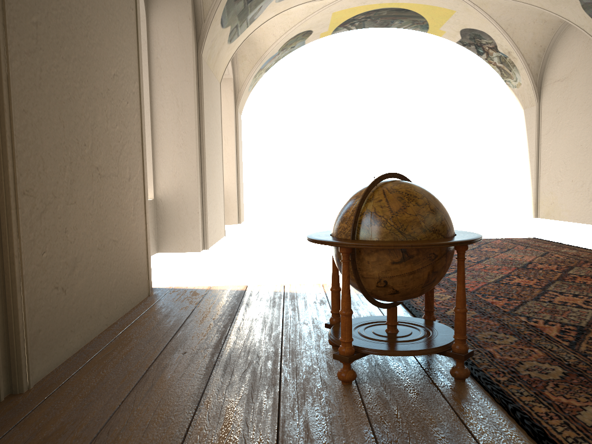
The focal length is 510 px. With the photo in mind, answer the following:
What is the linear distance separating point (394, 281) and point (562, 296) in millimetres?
3473

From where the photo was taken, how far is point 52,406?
127 inches

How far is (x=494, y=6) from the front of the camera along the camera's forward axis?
1652cm

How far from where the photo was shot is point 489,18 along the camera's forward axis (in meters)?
17.1

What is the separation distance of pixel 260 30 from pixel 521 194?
1185cm

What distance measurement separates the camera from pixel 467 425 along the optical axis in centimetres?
287

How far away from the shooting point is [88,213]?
464cm

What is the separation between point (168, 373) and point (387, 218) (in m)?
1.95

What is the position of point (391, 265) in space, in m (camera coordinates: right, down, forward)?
(0.64, 0.22, 3.43)

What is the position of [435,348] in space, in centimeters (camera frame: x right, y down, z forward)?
(95, 79, 349)

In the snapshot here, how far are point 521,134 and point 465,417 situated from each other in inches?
774

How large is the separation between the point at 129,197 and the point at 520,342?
4.28 metres

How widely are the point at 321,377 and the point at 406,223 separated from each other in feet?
4.09

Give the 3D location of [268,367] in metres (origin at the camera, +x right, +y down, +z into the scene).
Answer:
(-0.21, 1.02, 3.84)

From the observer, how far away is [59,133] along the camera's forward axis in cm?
408

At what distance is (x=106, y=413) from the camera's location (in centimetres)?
311

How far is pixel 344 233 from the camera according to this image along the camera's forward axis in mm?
3603

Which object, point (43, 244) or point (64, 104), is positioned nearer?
point (43, 244)

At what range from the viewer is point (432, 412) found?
3044mm

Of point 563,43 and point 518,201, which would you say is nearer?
point 563,43

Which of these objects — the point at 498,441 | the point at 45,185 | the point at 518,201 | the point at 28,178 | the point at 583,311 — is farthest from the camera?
the point at 518,201

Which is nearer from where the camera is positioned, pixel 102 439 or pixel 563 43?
pixel 102 439

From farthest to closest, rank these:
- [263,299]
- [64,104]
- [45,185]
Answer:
[263,299] > [64,104] > [45,185]
